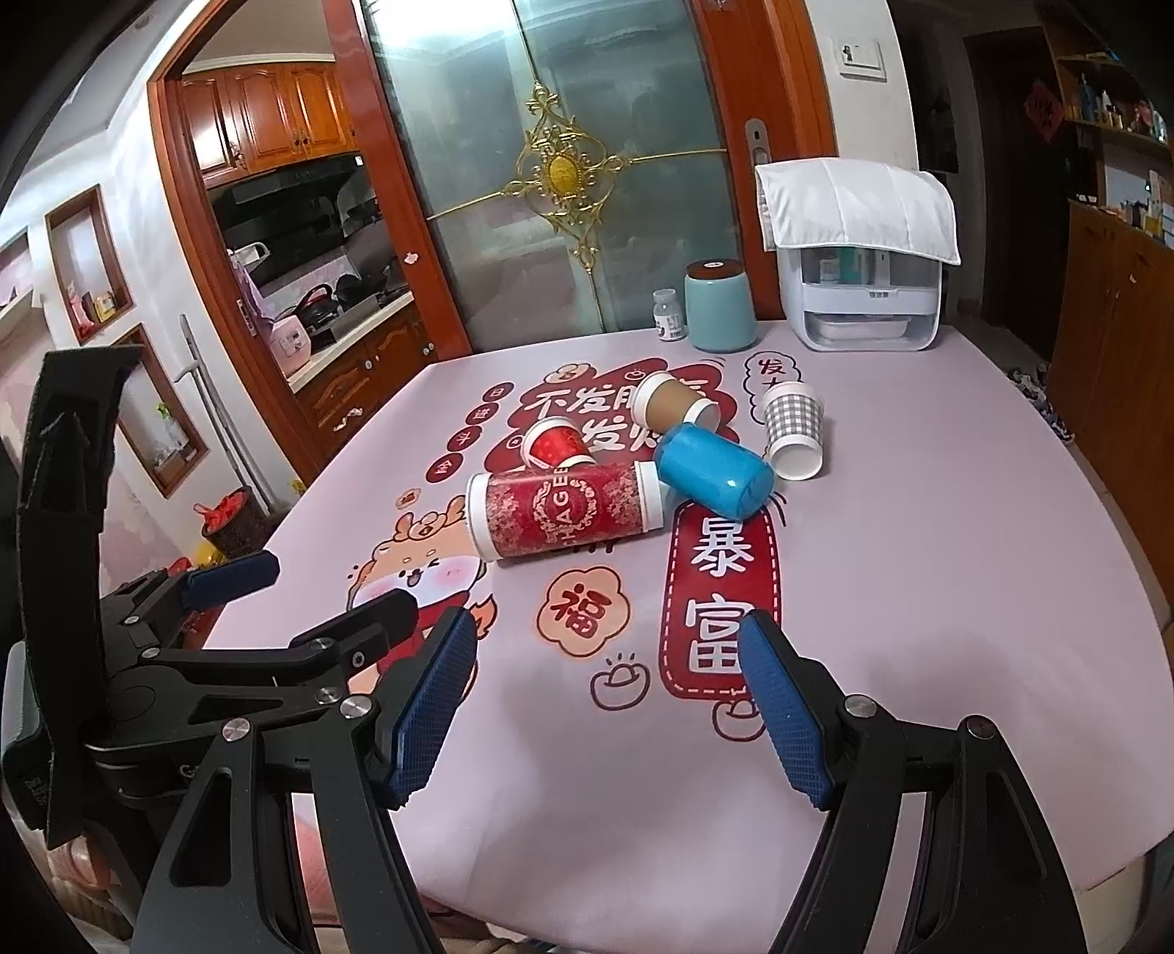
1. width of the blue cup located at (706, 468)? Roughly is fine.
Around 0.06 metres
2. How long does the blue cup located at (706, 468) measure from end to end? Roughly is fine.
Around 0.12 metres
3. What distance separates the teal canister from the camera? Roughly is fine.
Around 0.63 metres
4. In this picture, how far from the camera is the small red cup located at (552, 445)? Roughly is fine.
Around 0.48 metres
5. Camera-to-blue cup located at (706, 468) range? Roughly is fine.
Around 0.41 metres
